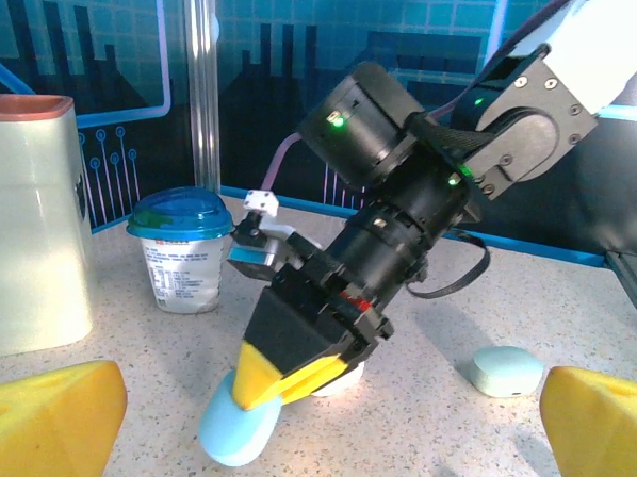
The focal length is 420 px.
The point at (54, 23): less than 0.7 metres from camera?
yep

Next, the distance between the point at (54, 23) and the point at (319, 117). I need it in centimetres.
~47.9 centimetres

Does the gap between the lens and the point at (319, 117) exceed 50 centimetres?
nope

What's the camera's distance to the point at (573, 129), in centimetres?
~23.9 centimetres

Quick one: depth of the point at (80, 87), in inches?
~22.8 inches

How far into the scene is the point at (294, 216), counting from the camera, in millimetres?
~700 millimetres

